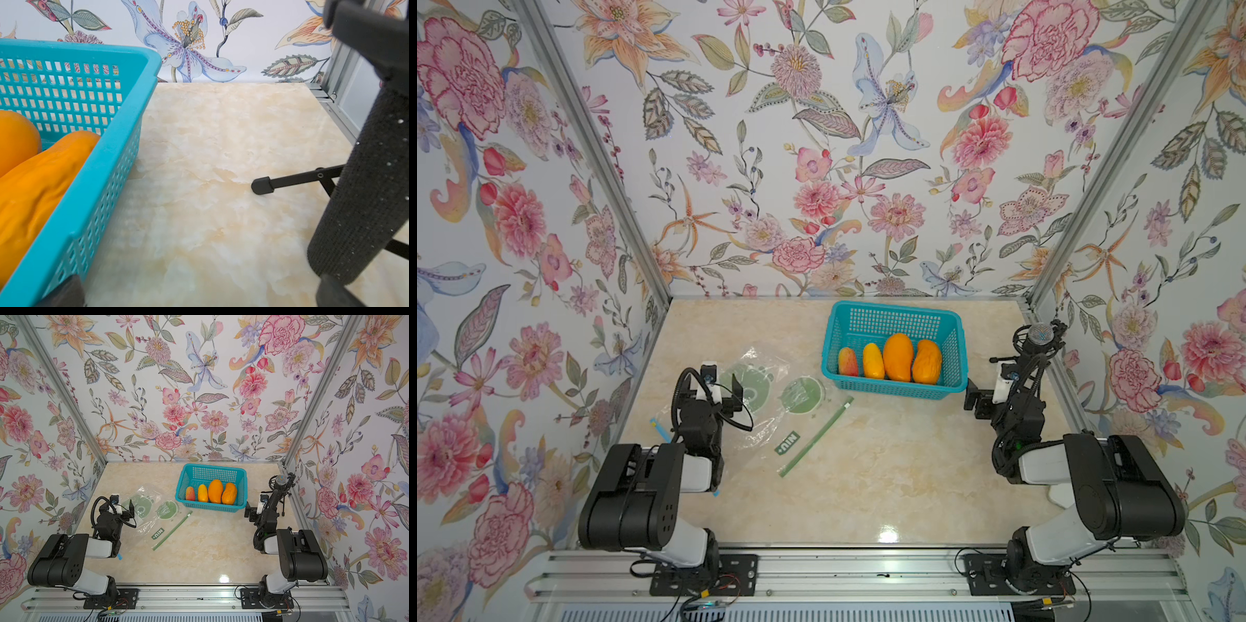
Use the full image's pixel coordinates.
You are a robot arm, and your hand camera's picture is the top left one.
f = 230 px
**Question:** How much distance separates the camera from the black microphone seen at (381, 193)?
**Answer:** The black microphone seen at (381, 193) lies at roughly 13.0 centimetres from the camera.

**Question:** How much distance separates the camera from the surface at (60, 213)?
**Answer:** The surface at (60, 213) lies at roughly 9.6 centimetres from the camera.

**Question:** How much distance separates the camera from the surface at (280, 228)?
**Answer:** The surface at (280, 228) lies at roughly 21.4 centimetres from the camera.

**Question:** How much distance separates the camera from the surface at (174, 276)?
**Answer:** The surface at (174, 276) lies at roughly 18.0 centimetres from the camera.

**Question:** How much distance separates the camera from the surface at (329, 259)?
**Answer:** The surface at (329, 259) lies at roughly 17.4 centimetres from the camera.

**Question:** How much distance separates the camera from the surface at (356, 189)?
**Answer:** The surface at (356, 189) lies at roughly 14.1 centimetres from the camera.

